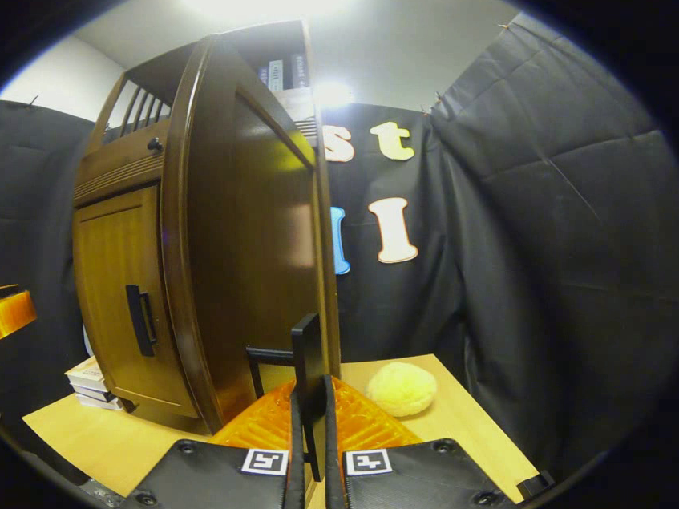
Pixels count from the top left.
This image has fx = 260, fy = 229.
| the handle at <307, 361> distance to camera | 10 centimetres |
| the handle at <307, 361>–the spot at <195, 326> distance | 6 centimetres |
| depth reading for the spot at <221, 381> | 11 centimetres |
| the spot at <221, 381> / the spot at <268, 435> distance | 5 centimetres |
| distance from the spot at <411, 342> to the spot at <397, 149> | 103 centimetres |
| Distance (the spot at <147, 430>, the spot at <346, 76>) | 199 centimetres |
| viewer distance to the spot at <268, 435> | 7 centimetres |
